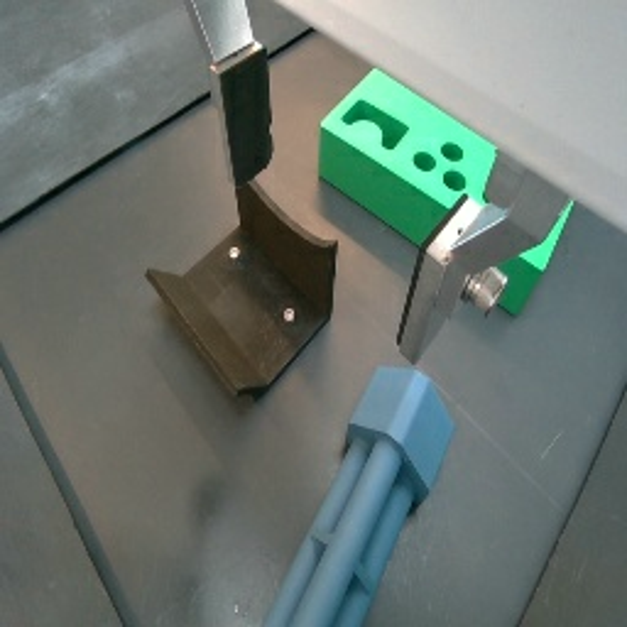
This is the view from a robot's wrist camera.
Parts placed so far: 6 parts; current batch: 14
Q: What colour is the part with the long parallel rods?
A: The part with the long rods is blue.
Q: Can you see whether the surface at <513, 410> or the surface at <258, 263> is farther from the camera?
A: surface at <258, 263>
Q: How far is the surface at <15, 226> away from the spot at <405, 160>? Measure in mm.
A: 397
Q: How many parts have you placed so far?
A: 6 parts.
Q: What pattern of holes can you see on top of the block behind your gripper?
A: It has three round holes grouped in a triangle beside a larger curved cutout.
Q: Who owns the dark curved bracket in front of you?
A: I can't tell from the photo.
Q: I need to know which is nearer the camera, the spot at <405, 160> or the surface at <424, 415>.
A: surface at <424, 415>
